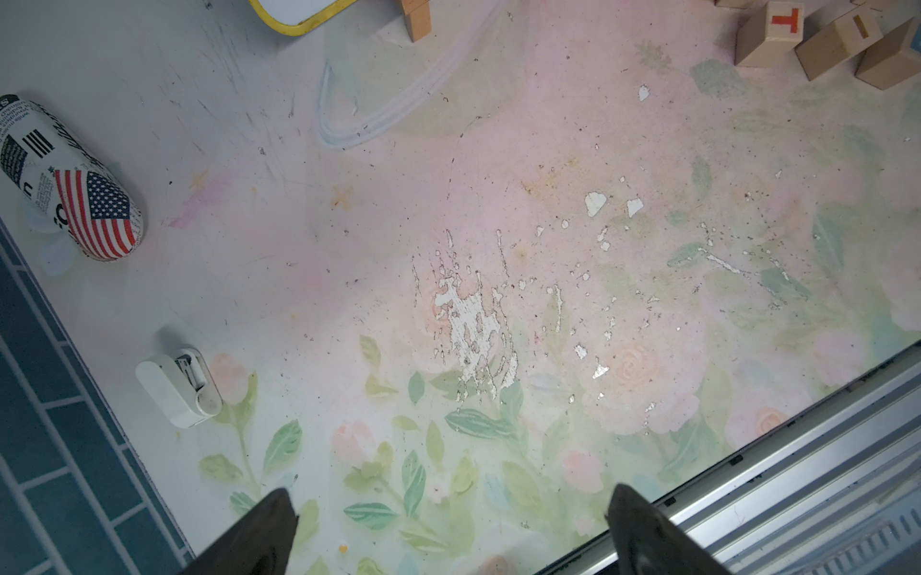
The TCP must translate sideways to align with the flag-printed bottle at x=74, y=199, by 0.311 m left.
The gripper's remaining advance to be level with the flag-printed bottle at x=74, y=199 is 0.215 m.
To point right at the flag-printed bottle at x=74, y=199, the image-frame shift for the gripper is up.
